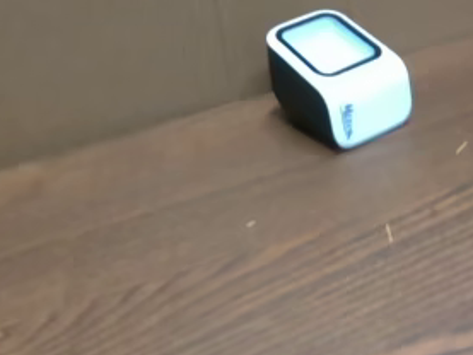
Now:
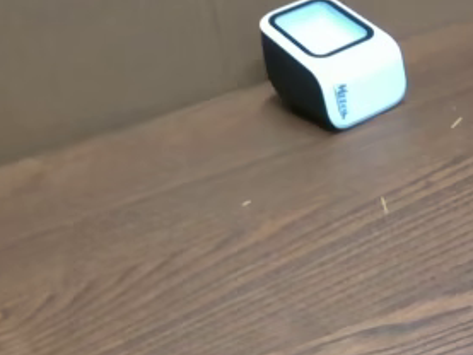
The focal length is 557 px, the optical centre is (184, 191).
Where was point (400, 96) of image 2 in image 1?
[405, 116]
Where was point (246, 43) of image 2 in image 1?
[251, 53]
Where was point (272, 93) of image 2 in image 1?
[275, 105]
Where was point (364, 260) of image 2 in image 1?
[369, 291]
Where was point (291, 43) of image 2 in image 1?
[298, 60]
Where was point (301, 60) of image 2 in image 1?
[308, 78]
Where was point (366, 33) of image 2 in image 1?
[373, 52]
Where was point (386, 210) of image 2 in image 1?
[391, 239]
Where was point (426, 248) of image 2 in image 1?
[431, 281]
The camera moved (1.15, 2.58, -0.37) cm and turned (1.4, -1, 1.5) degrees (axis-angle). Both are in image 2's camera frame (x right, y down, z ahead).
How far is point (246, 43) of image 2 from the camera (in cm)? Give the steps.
Same point in image 1: (251, 53)
Lens distortion: small
Corrected for the turn = (251, 53) rotated by (-1.4, 1, -1.5) degrees = (257, 65)
Disparity in y = 65 − 43 = 22 px
Pixels from centre = 65 − 191 = -126 px
Depth = (focal length × move down − pixels from centre × move ahead) / disparity = (557 × 2.58 − (-126) × (-0.37)) / 22 = (1437.06 − 46.62) / 22 = 1390.44 / 22 = 63.2 cm
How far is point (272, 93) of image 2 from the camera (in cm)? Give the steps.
Same point in image 1: (275, 105)
Lens distortion: small
Corrected for the turn = (275, 105) rotated by (-1.4, 1, -1.5) degrees = (283, 116)
Disparity in y = 116 − 93 = 23 px
Pixels from centre = 116 − 191 = -75 px
Depth = (focal length × move down − pixels from centre × move ahead) / disparity = (557 × 2.58 − (-75) × (-0.37)) / 23 = (1437.06 − 27.75) / 23 = 1409.31 / 23 = 61.3 cm
